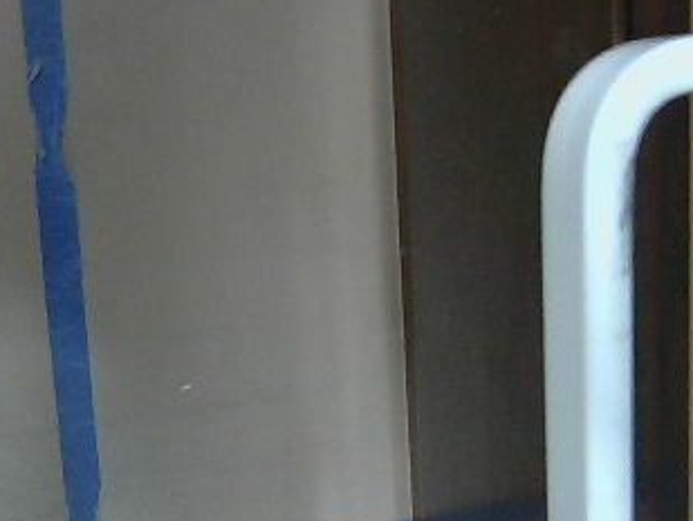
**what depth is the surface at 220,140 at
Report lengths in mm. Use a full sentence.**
The surface at 220,140 lies at roughly 286 mm from the camera.

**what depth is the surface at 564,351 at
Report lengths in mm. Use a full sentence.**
The surface at 564,351 lies at roughly 164 mm from the camera.

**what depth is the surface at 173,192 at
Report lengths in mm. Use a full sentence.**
The surface at 173,192 lies at roughly 283 mm from the camera.

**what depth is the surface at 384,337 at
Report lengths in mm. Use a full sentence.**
The surface at 384,337 lies at roughly 311 mm from the camera.

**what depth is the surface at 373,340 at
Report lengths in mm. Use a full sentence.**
The surface at 373,340 lies at roughly 310 mm from the camera.

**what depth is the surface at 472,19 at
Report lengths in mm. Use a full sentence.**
The surface at 472,19 lies at roughly 246 mm from the camera.

